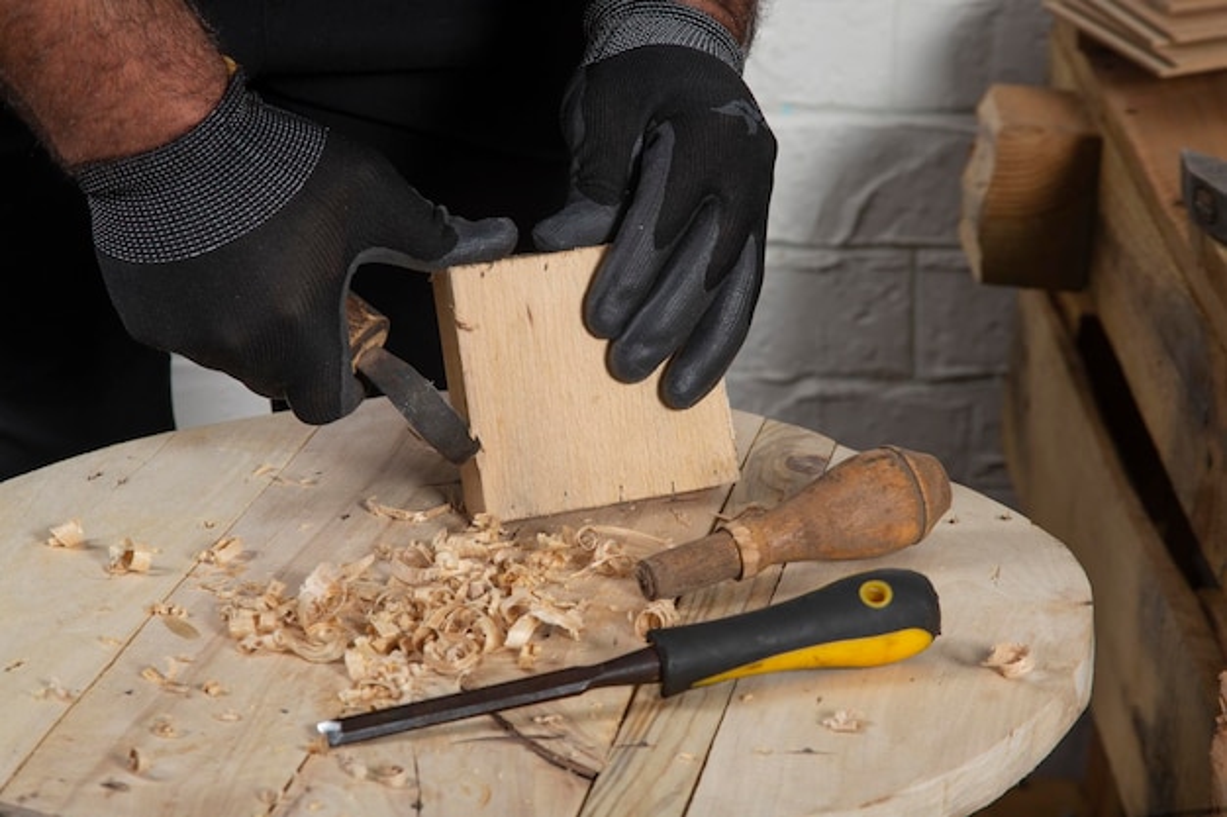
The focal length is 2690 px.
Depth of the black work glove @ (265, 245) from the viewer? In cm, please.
109.8
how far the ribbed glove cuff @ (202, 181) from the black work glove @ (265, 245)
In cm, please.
4.1
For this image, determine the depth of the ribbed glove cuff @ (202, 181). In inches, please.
43.7
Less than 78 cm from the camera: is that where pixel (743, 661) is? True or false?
false
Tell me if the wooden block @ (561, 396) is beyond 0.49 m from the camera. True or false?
true
